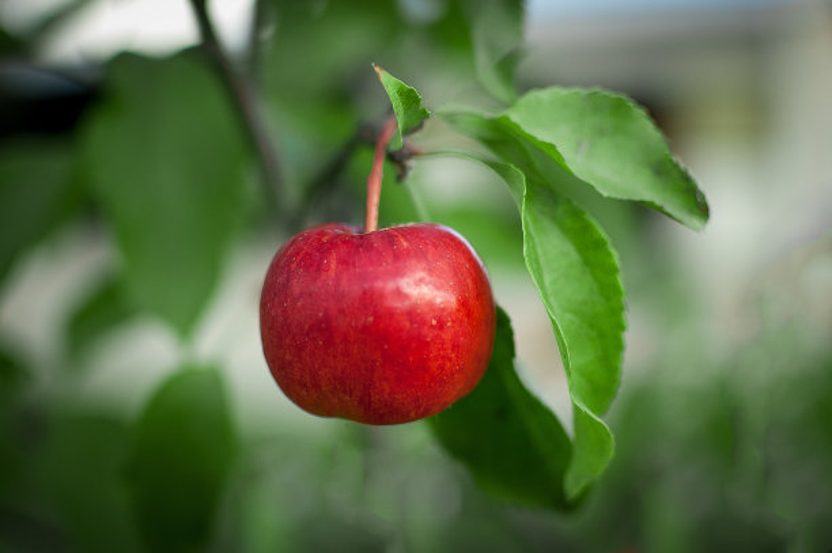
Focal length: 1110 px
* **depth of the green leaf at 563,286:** 9.9 in.
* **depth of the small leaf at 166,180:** 14.3 in.
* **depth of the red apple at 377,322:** 9.4 in.
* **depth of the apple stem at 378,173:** 10.4 in.
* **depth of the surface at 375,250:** 9.6 in.
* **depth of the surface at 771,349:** 16.9 in.
